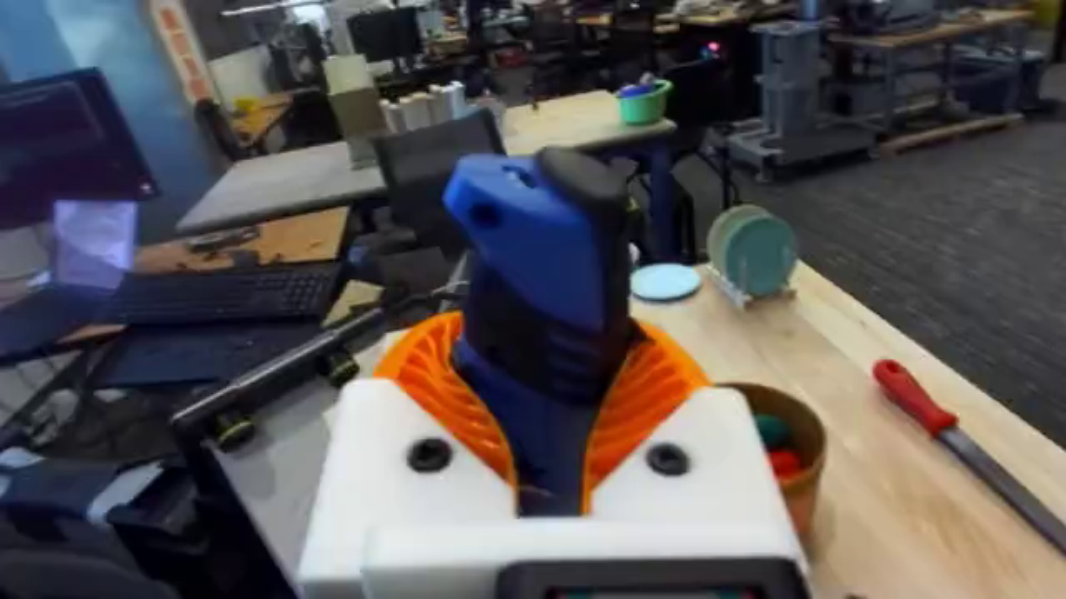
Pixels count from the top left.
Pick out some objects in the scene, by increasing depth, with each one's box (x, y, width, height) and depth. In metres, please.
wooden bowl: [720, 383, 106, 154]; 0.543 m
light blue disc: [631, 263, 70, 38]; 0.982 m
black keyboard: [97, 263, 243, 61]; 1.105 m
black computer monitor: [0, 68, 157, 162]; 1.647 m
black office chair: [373, 110, 132, 150]; 2.134 m
green basket: [616, 80, 57, 45]; 2.374 m
black office chair: [193, 98, 57, 63]; 3.108 m
black office chair: [285, 90, 58, 60]; 4.569 m
black computer monitor: [346, 7, 77, 55]; 5.222 m
black office chair: [606, 0, 52, 88]; 5.342 m
black office chair: [523, 2, 72, 98]; 5.707 m

